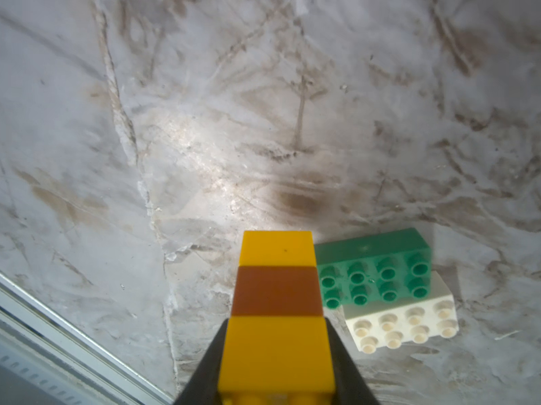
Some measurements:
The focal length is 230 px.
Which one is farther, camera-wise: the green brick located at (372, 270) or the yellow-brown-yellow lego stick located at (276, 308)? Looks like the green brick.
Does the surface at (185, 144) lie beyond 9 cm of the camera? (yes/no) yes
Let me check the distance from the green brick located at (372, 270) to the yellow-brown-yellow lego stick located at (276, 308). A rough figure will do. About 8 cm apart.
